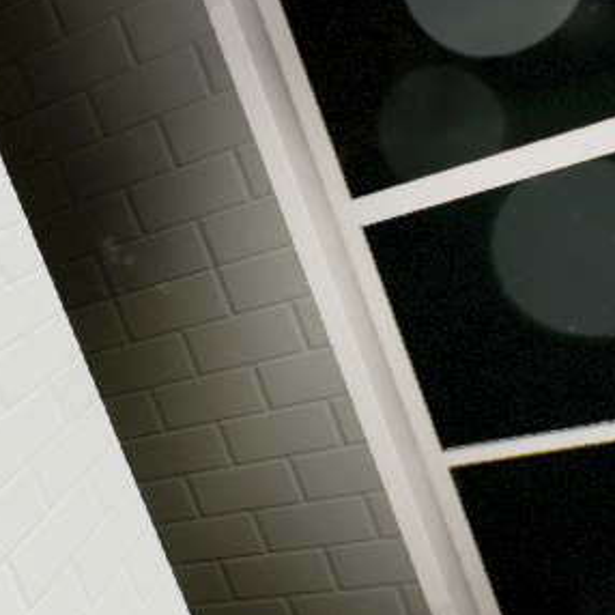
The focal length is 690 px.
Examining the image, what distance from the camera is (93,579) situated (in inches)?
89.7

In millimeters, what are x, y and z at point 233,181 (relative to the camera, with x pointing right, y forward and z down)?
(-229, 2047, -391)

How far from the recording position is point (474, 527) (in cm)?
249

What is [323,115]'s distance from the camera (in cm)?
209

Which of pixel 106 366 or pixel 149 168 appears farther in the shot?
pixel 106 366

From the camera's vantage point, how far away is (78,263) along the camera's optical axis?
2.29 metres

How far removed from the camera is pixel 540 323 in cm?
217

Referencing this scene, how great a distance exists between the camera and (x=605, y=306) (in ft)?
6.89

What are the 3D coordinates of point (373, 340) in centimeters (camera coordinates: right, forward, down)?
(20, 224, 9)

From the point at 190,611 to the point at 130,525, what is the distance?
450mm

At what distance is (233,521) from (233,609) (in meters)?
0.36

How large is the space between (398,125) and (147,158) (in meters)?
0.79

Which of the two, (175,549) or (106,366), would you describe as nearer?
(106,366)

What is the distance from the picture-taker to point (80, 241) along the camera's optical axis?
89.0 inches

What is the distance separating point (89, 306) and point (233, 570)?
3.47 ft

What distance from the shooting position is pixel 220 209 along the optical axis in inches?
82.3

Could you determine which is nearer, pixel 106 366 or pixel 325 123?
pixel 325 123

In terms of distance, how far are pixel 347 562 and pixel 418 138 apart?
140cm

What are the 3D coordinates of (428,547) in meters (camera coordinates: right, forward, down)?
(0.37, 2.31, 0.72)

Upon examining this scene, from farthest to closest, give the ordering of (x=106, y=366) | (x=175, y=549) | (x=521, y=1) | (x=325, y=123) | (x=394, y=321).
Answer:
(x=175, y=549)
(x=106, y=366)
(x=394, y=321)
(x=325, y=123)
(x=521, y=1)

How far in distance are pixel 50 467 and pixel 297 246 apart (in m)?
1.02

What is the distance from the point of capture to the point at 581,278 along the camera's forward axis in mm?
2087

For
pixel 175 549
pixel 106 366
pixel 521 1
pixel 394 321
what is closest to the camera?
pixel 521 1
